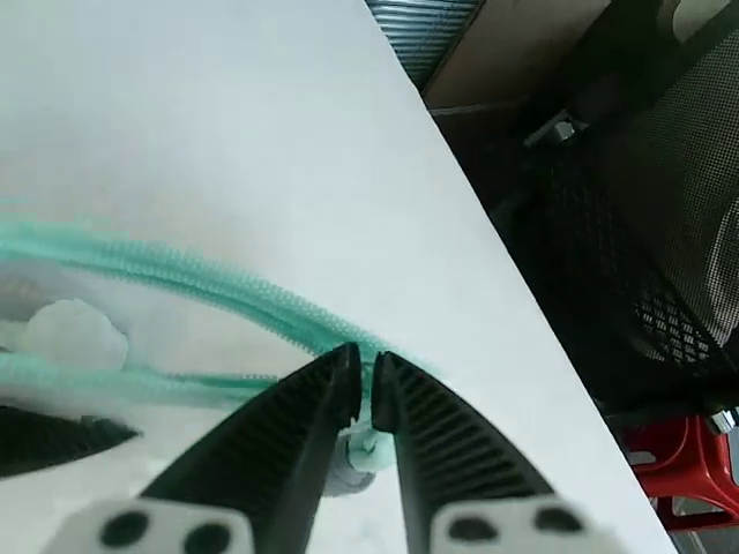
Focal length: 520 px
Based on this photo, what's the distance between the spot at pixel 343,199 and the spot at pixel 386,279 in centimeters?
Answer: 6.6 cm
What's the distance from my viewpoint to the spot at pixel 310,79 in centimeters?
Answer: 39.5 cm
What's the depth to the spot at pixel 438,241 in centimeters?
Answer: 40.5 cm
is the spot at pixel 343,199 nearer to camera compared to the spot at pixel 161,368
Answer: nope
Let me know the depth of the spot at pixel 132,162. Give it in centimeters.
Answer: 31.0 cm
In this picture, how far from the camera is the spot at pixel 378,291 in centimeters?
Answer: 36.4 cm
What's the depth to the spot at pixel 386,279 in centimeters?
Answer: 37.1 cm
